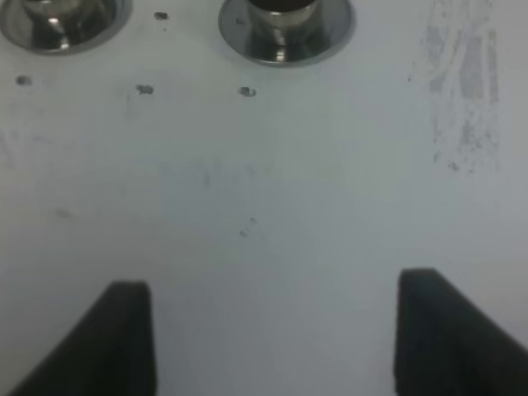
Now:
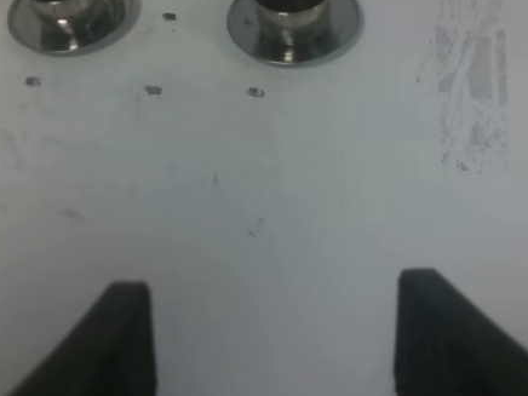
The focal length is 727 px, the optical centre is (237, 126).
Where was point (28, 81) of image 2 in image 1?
[19, 80]
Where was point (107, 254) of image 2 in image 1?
[99, 254]
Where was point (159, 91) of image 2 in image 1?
[151, 90]
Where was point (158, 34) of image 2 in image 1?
[149, 33]
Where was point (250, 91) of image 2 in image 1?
[241, 90]
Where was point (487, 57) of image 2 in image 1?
[478, 57]
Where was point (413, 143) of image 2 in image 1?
[405, 143]
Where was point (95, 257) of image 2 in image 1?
[87, 257]
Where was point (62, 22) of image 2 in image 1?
[53, 21]
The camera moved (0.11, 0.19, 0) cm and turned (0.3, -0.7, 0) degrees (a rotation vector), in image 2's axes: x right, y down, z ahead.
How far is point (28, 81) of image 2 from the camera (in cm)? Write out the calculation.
Match in image 1: (19, 80)
Lens distortion: small
Corrected for the turn = (19, 80) rotated by (-0.3, 0.7, 0) degrees = (29, 84)
Shift in y = 84 - 81 = 3 px, too small to triangulate
Depth ≈ 51.7 cm
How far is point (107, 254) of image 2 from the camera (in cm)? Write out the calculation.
Match in image 1: (99, 254)
Lens distortion: small
Corrected for the turn = (99, 254) rotated by (-0.3, 0.7, 0) degrees = (108, 258)
Shift in y = 258 - 254 = 4 px, too small to triangulate
Depth ≈ 41.9 cm
